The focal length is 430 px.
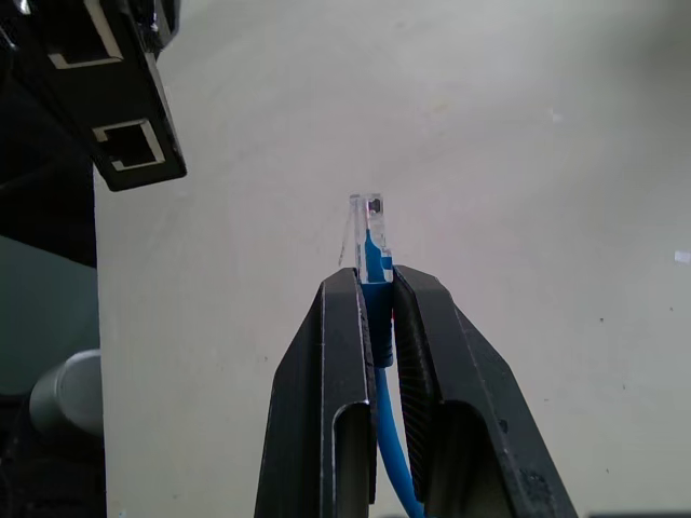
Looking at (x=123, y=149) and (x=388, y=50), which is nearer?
(x=123, y=149)

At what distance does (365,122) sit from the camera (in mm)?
259

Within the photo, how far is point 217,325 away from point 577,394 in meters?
0.16

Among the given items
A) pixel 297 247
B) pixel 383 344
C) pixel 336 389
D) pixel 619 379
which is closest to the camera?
pixel 336 389

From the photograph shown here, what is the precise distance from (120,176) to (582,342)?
0.18 meters

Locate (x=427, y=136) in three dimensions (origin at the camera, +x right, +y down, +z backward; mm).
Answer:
(50, -70, -245)

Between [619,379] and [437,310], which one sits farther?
[619,379]

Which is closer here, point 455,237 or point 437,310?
point 437,310

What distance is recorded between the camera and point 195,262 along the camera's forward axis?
0.23 metres

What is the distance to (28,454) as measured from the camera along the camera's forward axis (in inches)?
13.39

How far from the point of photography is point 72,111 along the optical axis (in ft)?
0.31

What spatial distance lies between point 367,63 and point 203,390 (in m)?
0.22

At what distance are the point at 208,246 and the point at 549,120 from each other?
0.19 m

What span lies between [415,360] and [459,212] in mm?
161

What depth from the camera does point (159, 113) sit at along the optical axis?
0.339 feet

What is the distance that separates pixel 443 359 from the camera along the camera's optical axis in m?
0.07

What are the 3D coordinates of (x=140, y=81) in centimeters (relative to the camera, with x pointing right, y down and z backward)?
(-4.6, -4.1, -9.7)

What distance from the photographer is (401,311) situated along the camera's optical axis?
84 millimetres

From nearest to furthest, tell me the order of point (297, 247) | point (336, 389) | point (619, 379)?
1. point (336, 389)
2. point (619, 379)
3. point (297, 247)

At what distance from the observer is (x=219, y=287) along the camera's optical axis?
0.709 ft

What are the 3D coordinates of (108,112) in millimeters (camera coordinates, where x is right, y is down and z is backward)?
(-54, -34, -98)

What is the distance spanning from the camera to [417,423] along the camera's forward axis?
0.227ft

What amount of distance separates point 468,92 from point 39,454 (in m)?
0.42
